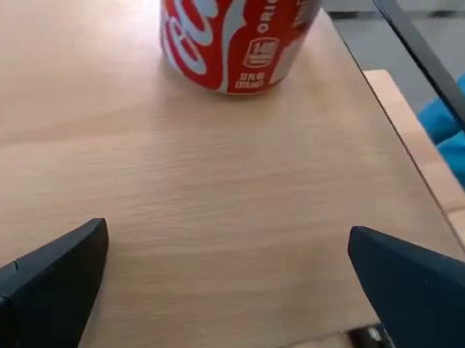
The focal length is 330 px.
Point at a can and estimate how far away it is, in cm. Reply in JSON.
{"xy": [235, 45], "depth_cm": 11.9}
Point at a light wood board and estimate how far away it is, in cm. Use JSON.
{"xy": [178, 182], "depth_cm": 12.3}
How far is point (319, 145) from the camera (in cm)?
14.3
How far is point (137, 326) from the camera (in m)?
0.101
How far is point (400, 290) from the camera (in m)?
0.083
